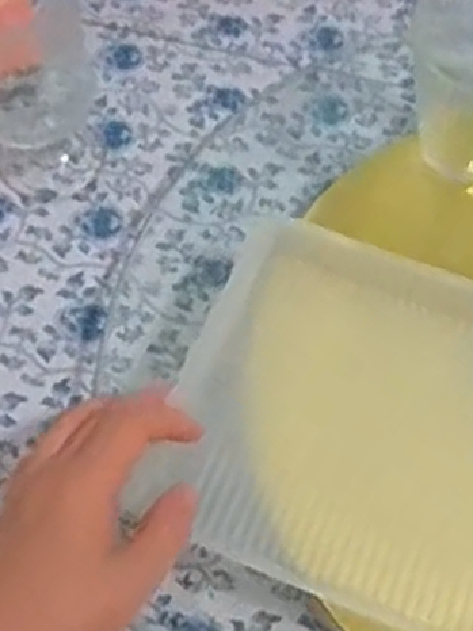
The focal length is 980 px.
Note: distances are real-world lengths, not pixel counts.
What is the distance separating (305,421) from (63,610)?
0.468 ft

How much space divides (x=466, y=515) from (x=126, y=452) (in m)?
0.16

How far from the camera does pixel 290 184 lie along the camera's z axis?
555mm

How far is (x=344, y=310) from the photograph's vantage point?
0.47 meters

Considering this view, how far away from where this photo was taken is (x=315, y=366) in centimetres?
46.6

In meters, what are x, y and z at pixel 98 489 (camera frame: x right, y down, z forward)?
(-0.050, 0.063, 0.376)

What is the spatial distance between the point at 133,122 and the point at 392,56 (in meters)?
0.17

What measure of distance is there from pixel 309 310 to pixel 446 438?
8.7 centimetres

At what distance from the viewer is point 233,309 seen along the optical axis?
46.7 cm

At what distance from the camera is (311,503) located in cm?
44.3

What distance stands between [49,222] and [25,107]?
2.79 inches

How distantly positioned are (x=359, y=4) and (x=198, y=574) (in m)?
0.37

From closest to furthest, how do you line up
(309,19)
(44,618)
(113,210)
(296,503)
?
(44,618)
(296,503)
(113,210)
(309,19)

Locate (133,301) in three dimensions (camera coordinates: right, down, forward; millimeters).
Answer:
(-54, -8, 526)

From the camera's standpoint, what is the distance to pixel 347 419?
0.46 metres

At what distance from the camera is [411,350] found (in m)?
0.47

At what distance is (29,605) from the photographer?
1.185ft

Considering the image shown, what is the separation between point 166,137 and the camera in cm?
57.6

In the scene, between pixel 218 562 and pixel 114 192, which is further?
pixel 114 192

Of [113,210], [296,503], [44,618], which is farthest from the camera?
[113,210]

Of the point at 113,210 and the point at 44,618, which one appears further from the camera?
the point at 113,210

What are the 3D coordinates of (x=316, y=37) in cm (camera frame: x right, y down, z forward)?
(5.0, -17.7, 60.5)

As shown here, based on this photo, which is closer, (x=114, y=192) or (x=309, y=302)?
(x=309, y=302)
